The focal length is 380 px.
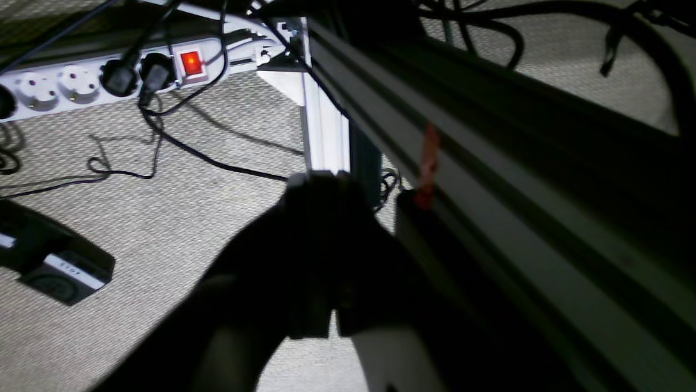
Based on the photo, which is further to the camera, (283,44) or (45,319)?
(45,319)

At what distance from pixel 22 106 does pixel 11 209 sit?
0.675ft

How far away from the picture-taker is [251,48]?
471mm

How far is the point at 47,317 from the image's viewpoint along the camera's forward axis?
0.651 meters

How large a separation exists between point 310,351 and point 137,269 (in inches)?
19.42

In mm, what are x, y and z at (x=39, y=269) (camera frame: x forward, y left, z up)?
(533, 471, -111)

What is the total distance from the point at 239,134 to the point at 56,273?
1.179 ft

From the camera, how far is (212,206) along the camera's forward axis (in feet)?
2.099

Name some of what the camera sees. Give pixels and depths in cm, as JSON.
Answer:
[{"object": "power strip", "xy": [58, 86], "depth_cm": 40.6}]

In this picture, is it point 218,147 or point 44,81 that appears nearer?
point 44,81

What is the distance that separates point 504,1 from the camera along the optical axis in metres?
0.651

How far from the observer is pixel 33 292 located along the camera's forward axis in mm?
617

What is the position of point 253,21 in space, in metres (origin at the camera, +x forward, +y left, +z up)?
(0.443, 0.111, 0.205)

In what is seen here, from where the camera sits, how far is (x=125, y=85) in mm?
418

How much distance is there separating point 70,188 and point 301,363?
690 mm

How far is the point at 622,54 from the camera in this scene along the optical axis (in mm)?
774

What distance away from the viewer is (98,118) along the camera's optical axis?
1.688 feet
